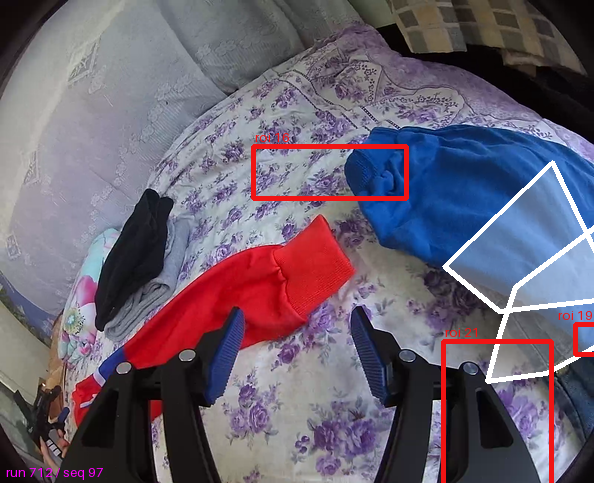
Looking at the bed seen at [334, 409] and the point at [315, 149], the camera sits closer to the bed seen at [334, 409].
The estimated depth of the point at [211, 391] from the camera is 6.3 cm.
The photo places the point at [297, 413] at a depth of 12.1 cm.
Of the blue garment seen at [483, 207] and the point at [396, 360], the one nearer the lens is the point at [396, 360].
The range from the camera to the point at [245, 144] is 41.3 cm.
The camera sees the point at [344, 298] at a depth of 16.0 cm.
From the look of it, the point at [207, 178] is 46.5 cm from the camera.
